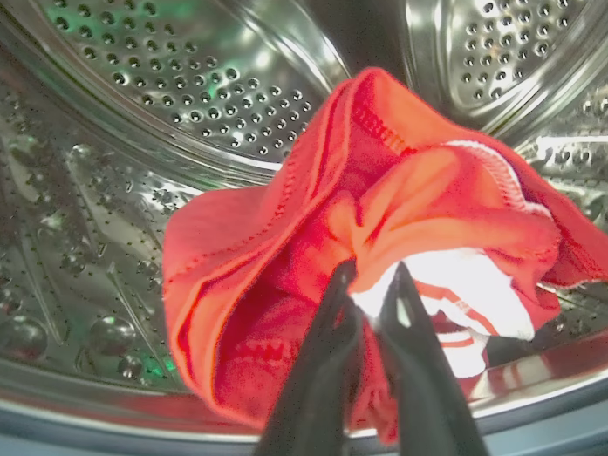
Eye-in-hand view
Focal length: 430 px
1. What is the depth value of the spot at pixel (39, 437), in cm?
17.6 centimetres
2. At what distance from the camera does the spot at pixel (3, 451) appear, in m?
0.169 metres
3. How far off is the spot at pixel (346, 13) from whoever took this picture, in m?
0.343 metres
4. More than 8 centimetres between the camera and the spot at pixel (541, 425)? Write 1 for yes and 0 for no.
1
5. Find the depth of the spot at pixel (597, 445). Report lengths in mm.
122 millimetres
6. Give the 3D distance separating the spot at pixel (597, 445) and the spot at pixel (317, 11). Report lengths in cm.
34.8 centimetres
